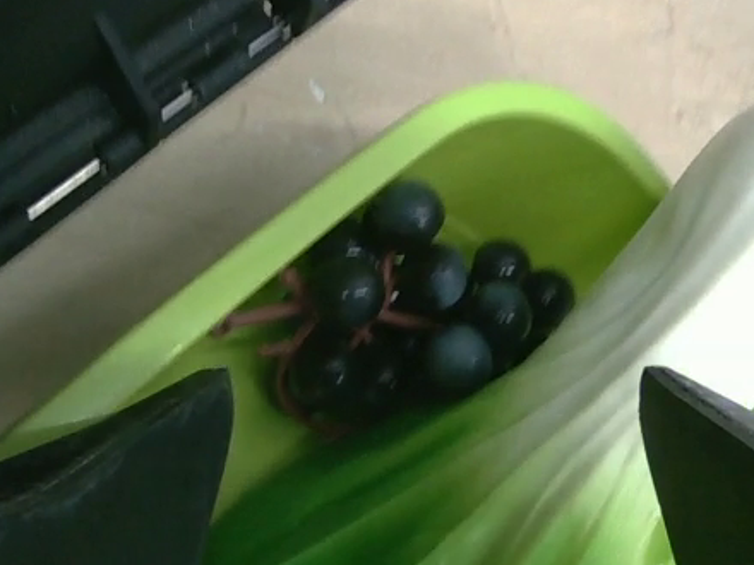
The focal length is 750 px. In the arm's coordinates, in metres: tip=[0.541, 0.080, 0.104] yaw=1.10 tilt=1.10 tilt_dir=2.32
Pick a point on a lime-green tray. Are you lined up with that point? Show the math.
Lime-green tray: at (545, 178)
Where the gripper would land if lowered straight down: (312, 383)
Gap right in the image ≈ 0.056 m
Gap up in the image ≈ 0.057 m
Image right, in the arm's axes = (cos(yaw), sin(yaw)) = (cos(1.10), sin(1.10)) = (0.454, 0.891)
Image up, in the arm's axes = (-sin(yaw), cos(yaw)) = (-0.891, 0.454)
Move = gap right · image right + gap up · image up = 0.056 · (0.454, 0.891) + 0.057 · (-0.891, 0.454) = (-0.025, 0.076) m
New position = tip + move = (0.541, 0.080) + (-0.025, 0.076) = (0.516, 0.156) m
Length of the move = √((-0.025)² + 0.076²) = 0.080 m
Lined up (within 0.02 m)? 0.080 ≥ 0.02, so no
